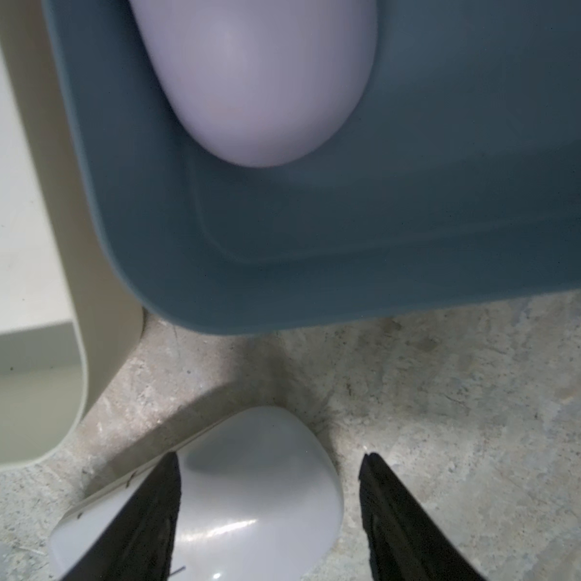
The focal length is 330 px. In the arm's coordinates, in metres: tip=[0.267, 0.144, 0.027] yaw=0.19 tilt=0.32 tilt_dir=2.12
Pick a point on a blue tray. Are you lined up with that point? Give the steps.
Blue tray: at (521, 166)
Going straight down, the gripper lands at: (267, 454)
Offset right in the image ≈ 0.072 m
Offset up in the image ≈ 0.083 m
Image right, in the arm's axes = (cos(yaw), sin(yaw)) = (cos(0.19), sin(0.19)) = (0.982, 0.189)
Image up, in the arm's axes = (-sin(yaw), cos(yaw)) = (-0.189, 0.982)
Move = offset right × image right + offset up × image up = 0.072 × (0.982, 0.189) + 0.083 × (-0.189, 0.982) = (0.055, 0.095) m
Goal = tip + move = (0.267, 0.144) + (0.055, 0.095) = (0.322, 0.239) m
Length of the move = √(0.055² + 0.095²) = 0.110 m
Lined up (within 0.02 m)? 0.110 ≥ 0.02, so no
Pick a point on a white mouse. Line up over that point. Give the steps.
White mouse: at (263, 67)
Going straight down, the gripper lands at: (267, 454)
Offset right in the image ≈ -0.001 m
Offset up in the image ≈ 0.101 m
Image right, in the arm's axes = (cos(yaw), sin(yaw)) = (cos(0.19), sin(0.19)) = (0.982, 0.189)
Image up, in the arm's axes = (-sin(yaw), cos(yaw)) = (-0.189, 0.982)
Move = offset right × image right + offset up × image up = -0.001 × (0.982, 0.189) + 0.101 × (-0.189, 0.982) = (-0.020, 0.099) m
Goal = tip + move = (0.267, 0.144) + (-0.020, 0.099) = (0.247, 0.243) m
Length of the move = √((-0.020)² + 0.099²) = 0.101 m
Already lined up (within 0.02 m)? 0.101 ≥ 0.02, so no
